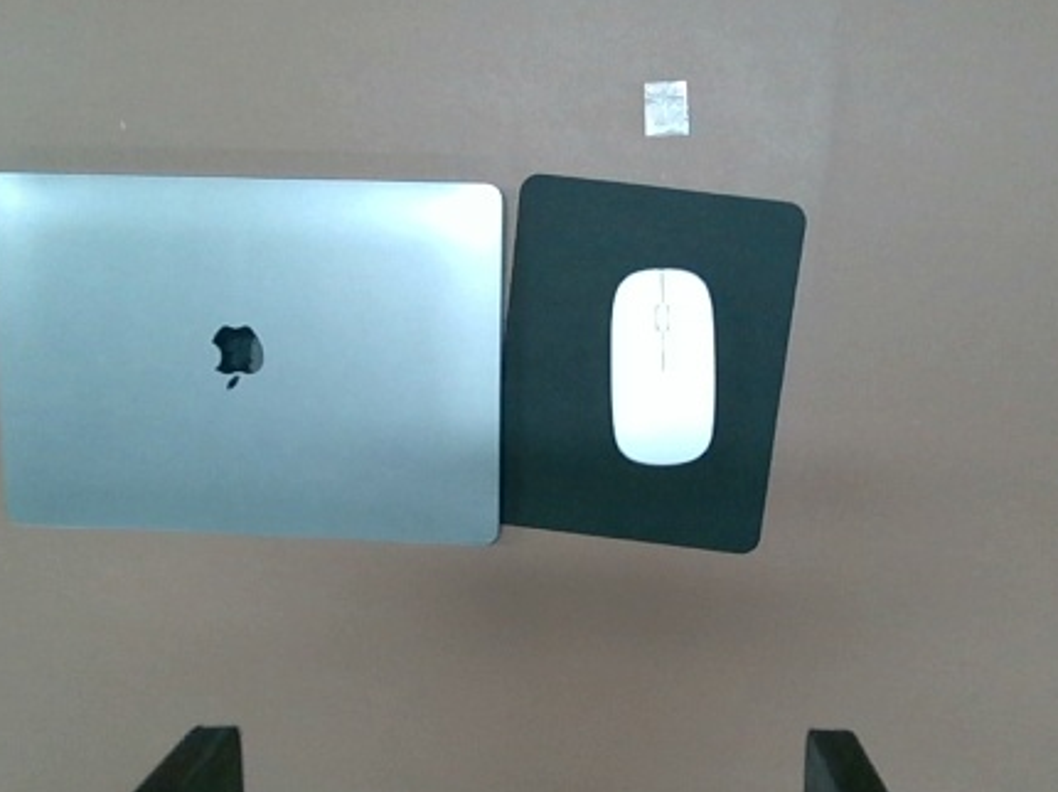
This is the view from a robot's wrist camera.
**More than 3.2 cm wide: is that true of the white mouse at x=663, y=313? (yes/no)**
Yes

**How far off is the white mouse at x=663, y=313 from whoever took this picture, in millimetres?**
547 mm

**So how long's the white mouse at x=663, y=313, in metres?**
0.114 m

